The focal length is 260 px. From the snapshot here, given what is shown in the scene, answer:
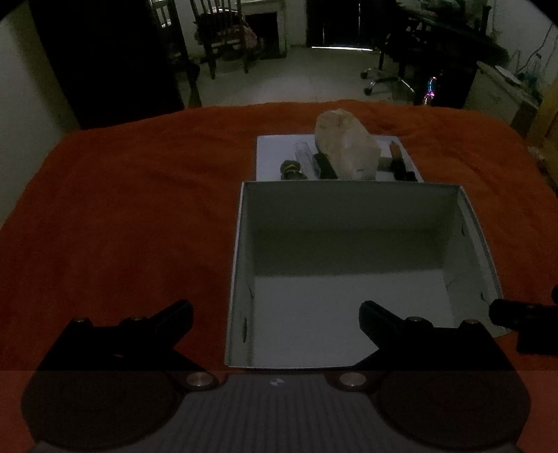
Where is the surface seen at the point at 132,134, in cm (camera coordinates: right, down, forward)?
(-46.4, -34.2, 70.4)

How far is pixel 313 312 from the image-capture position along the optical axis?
0.39m

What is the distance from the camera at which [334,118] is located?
48.0 centimetres

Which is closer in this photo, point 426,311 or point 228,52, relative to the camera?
point 426,311

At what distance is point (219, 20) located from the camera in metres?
1.63

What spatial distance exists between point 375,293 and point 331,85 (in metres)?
1.92

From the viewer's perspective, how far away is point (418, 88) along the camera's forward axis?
1260 millimetres

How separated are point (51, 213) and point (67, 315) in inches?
13.63

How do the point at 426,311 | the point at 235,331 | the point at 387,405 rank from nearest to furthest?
the point at 387,405 → the point at 235,331 → the point at 426,311

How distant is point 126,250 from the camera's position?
1.514ft

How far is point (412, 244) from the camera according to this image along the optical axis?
43.2cm

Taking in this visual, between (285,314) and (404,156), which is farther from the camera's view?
(404,156)

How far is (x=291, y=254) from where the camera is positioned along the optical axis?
44.0 cm

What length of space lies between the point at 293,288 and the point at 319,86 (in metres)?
1.89

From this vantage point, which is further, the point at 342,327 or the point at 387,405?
the point at 342,327

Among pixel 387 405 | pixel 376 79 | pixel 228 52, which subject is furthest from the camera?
pixel 228 52

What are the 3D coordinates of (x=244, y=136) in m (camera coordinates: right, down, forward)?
(-0.078, -0.271, 0.642)

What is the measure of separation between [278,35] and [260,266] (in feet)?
9.15

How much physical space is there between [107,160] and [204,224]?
44.8 cm

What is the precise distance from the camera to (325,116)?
497 mm

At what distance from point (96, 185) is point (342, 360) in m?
0.71

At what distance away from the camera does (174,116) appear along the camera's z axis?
73.8cm

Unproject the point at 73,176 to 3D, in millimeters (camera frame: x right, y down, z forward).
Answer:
(-617, -194, 605)
